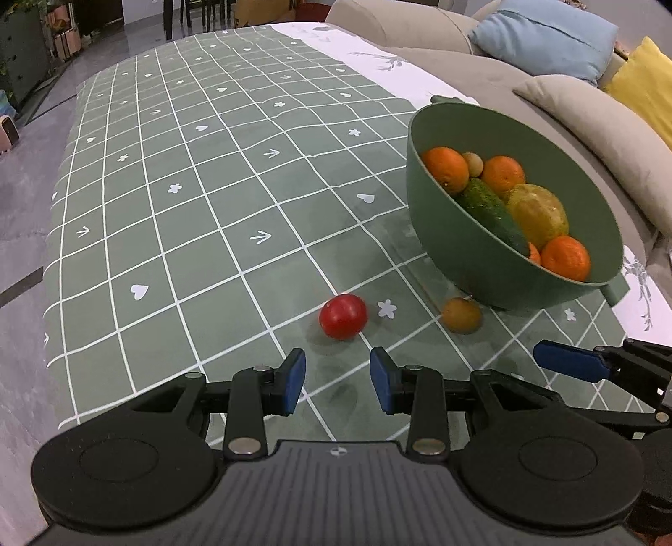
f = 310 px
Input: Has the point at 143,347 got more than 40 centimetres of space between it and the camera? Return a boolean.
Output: false
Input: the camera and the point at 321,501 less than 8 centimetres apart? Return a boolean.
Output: true
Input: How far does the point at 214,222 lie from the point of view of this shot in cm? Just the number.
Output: 23.2
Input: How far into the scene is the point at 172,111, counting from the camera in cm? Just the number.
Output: 32.5
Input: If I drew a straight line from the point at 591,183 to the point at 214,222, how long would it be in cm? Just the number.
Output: 33.4
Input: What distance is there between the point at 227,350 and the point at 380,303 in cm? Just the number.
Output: 10.5
